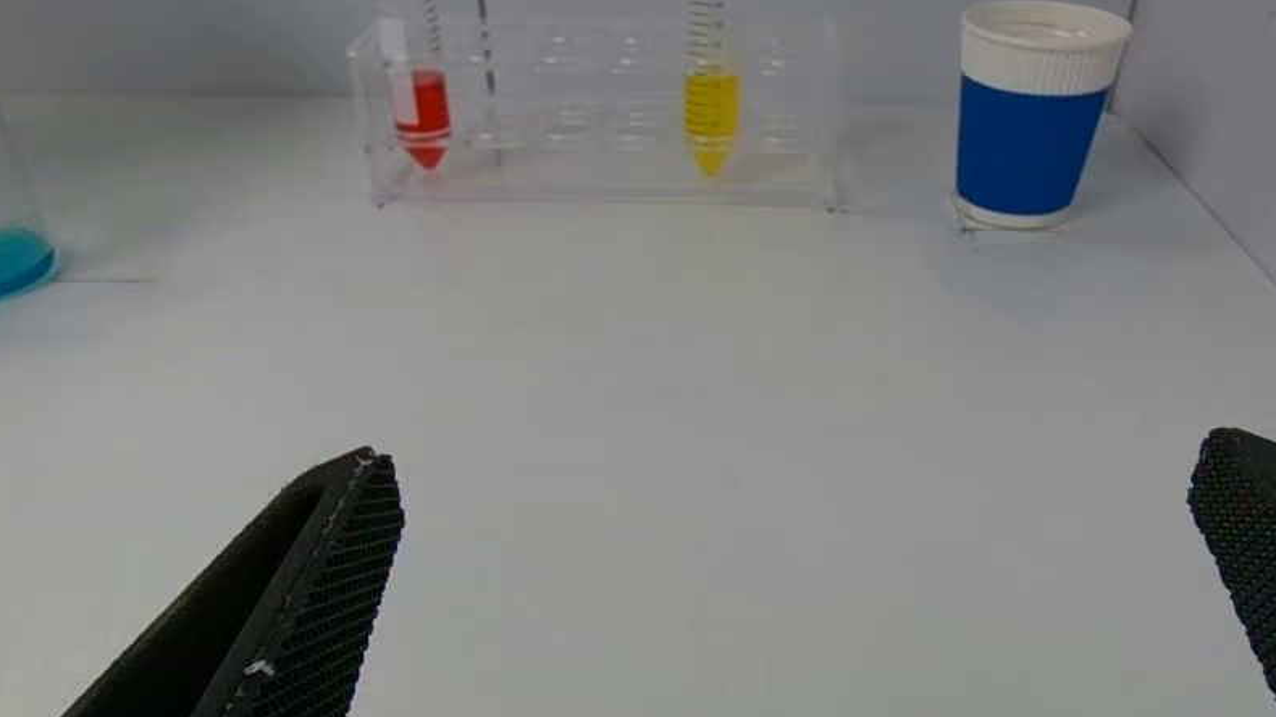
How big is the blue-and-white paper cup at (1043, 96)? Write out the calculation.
True size ≈ 11.0 cm
Edge pixels: (1038, 226), (1047, 1)
Apparent size = √((1047 - 1038)² + (226 - 1)²) = 225 px
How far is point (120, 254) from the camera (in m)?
0.491
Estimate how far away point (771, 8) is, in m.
0.642
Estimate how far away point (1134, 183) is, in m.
0.576
